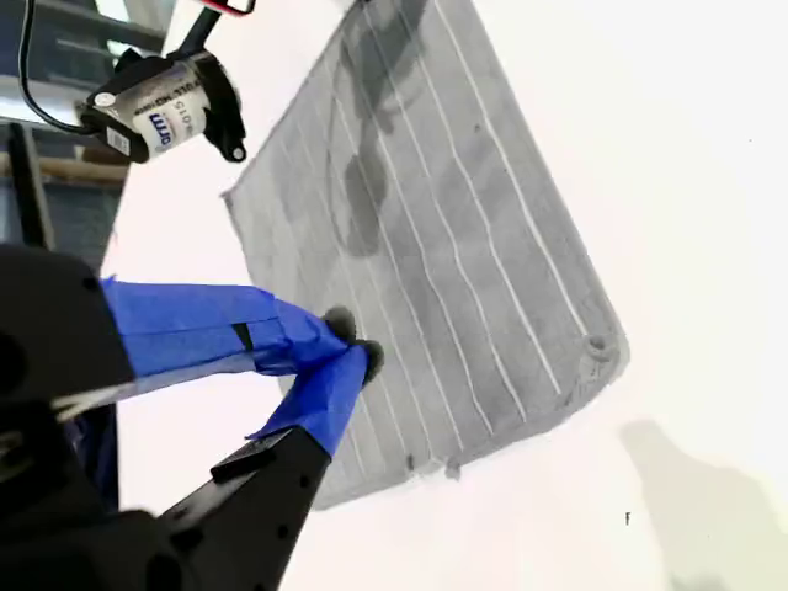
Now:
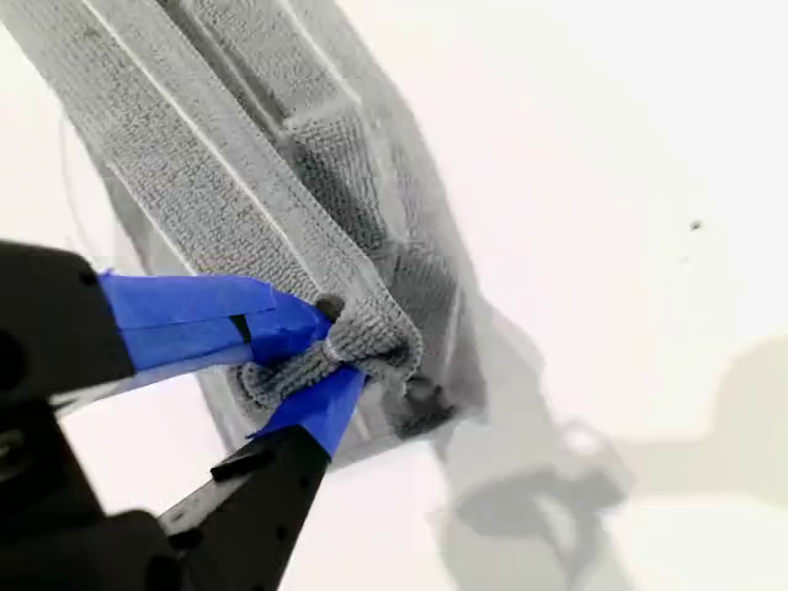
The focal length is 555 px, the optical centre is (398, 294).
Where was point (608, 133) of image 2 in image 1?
out of view
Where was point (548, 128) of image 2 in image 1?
out of view
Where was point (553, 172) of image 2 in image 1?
out of view
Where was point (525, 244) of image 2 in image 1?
out of view
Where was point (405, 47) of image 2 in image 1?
out of view
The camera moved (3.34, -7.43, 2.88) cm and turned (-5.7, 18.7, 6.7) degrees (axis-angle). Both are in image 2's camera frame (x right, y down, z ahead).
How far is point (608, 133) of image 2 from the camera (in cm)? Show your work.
Match in image 1: out of view, so can't triangulate
Depth by eye ≈ 14.1 cm
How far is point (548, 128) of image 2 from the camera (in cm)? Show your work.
Match in image 1: out of view, so can't triangulate
Depth by eye ≈ 14.8 cm
